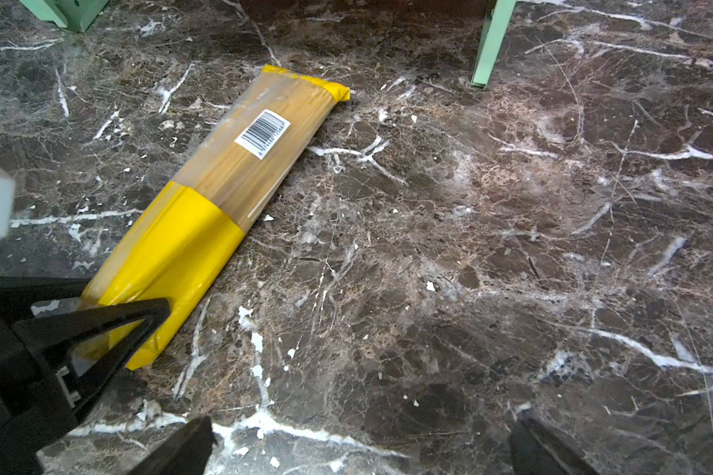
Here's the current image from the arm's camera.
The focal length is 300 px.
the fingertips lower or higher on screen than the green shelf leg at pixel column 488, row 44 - lower
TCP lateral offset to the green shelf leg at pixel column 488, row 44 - right by 109 mm
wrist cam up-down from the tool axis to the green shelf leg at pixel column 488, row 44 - up by 127 mm
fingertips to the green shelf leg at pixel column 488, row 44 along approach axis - 232 mm
